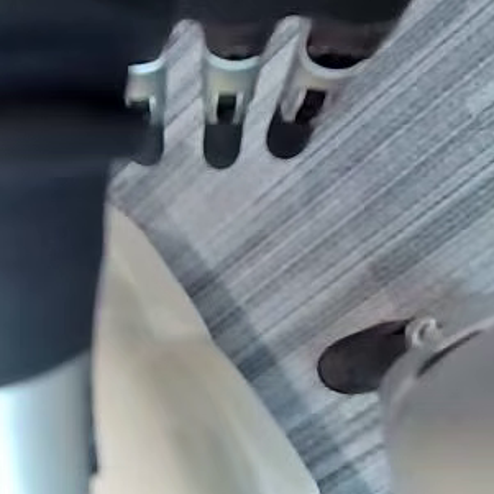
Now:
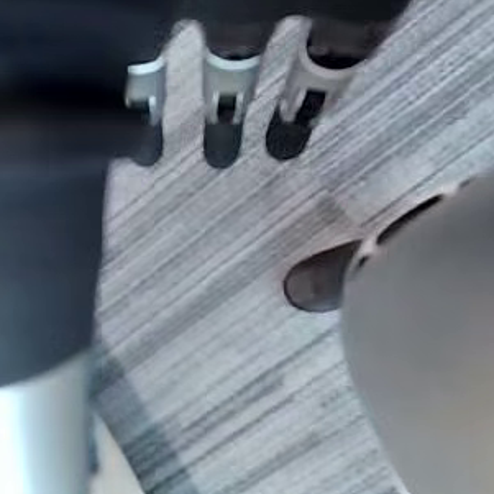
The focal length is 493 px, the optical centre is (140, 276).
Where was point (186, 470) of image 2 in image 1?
[357, 464]
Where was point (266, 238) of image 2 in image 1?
[444, 208]
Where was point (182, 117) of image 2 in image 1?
hidden
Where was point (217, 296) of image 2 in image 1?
[387, 274]
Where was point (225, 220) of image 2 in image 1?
[393, 192]
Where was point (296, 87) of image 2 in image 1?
on the gripper
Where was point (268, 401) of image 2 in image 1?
hidden
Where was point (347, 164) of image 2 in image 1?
out of view
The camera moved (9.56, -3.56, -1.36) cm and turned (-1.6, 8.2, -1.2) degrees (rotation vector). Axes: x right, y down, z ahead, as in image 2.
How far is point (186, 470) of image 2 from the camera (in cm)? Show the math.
Same point in image 1: (357, 464)
Lens distortion: small
Without the rotation = (357, 464) rotated by (1.6, -8.2, 1.2) degrees = (272, 443)
Disparity in x = 272 - 186 = 86 px
Pixels from centre = 272 - 140 = 132 px
Depth = (focal length · move right - pixels from centre · move ahead) / disparity = (493 · 9.56 - 132 · (-1.36)) / 86 = (4713.08 - (-179.52)) / 86 = 4892.6 / 86 = 56.9 cm
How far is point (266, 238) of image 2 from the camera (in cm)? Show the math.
Same point in image 1: (444, 208)
Lens distortion: small
Without the rotation = (444, 208) rotated by (1.6, -8.2, 1.2) degrees = (356, 205)
Disparity in x = 356 - 266 = 90 px
Pixels from centre = 356 - 140 = 216 px
Depth = (focal length · move right - pixels from centre · move ahead) / disparity = (493 · 9.56 - 216 · (-1.36)) / 90 = (4713.08 - (-293.76)) / 90 = 5006.84 / 90 = 55.6 cm
